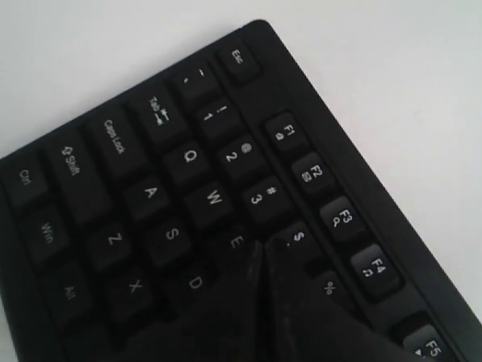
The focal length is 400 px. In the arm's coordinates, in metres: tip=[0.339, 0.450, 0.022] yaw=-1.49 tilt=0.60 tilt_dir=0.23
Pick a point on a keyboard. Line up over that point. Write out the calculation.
Keyboard: pixel (130, 206)
Where the gripper would land: (265, 288)
Offset right in the picture: about -0.050 m
Offset up in the picture: about 0.028 m
Picture right, in the arm's axes = (cos(yaw), sin(yaw)) = (cos(-1.49), sin(-1.49)) = (0.081, -0.997)
Picture up, in the arm's axes = (-sin(yaw), cos(yaw)) = (0.997, 0.081)
Move = offset right * picture right + offset up * picture up = -0.050 * (0.081, -0.997) + 0.028 * (0.997, 0.081) = (0.024, 0.052) m
Target = tip + move = (0.339, 0.450) + (0.024, 0.052) = (0.363, 0.502) m
Length of the move = sqrt(0.024^2 + 0.052^2) = 0.057 m
Lined up before the move (within 0.02 m)? 0.057 >= 0.02, so no
